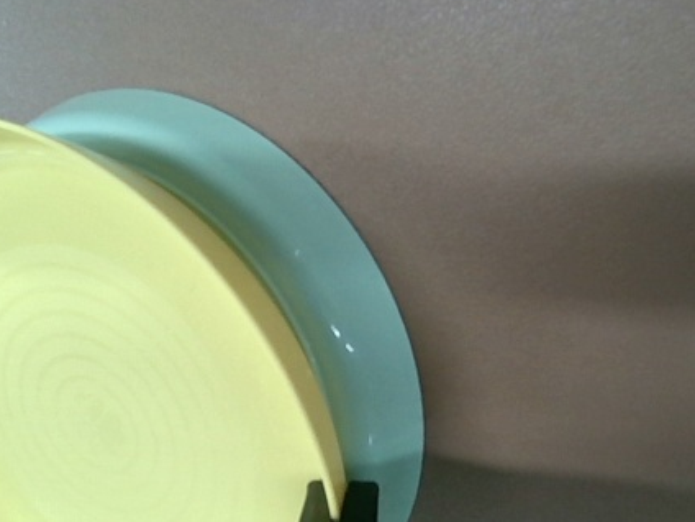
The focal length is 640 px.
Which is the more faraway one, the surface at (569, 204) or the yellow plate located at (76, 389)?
the yellow plate located at (76, 389)
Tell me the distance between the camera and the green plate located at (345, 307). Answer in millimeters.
about 164 millimetres
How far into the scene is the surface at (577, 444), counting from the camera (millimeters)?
about 147 millimetres
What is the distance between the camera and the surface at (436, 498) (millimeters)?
about 168 millimetres
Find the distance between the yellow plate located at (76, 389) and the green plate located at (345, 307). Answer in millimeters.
about 91 millimetres
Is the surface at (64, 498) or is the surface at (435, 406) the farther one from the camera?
the surface at (64, 498)
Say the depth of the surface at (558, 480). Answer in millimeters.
about 151 millimetres
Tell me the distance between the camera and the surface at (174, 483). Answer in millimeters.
about 190 millimetres
